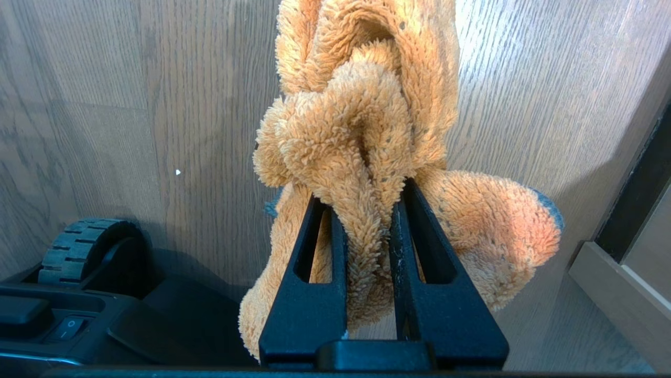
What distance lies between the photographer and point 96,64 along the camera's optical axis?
0.414m

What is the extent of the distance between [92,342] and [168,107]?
277 millimetres

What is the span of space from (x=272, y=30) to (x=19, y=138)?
15.20 inches

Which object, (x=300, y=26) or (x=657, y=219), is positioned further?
(x=657, y=219)

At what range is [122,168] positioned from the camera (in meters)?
0.471

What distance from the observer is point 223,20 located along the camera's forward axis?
1.271 feet

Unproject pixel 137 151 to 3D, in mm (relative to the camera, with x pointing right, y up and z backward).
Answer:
(-269, 48, -460)

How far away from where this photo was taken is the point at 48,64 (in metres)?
0.417

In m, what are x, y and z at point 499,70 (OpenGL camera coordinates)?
(0.198, 0.137, -0.392)

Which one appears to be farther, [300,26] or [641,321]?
[641,321]

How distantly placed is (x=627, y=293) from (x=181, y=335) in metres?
0.533

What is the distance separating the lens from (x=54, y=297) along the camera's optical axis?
34.3 centimetres

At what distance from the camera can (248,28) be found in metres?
0.390

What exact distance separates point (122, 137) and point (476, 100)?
464 mm

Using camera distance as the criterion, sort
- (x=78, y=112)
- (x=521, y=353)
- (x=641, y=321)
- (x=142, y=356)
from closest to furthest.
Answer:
(x=142, y=356) → (x=641, y=321) → (x=78, y=112) → (x=521, y=353)

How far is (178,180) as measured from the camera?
0.475 m

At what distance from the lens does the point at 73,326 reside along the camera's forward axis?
1.040 ft
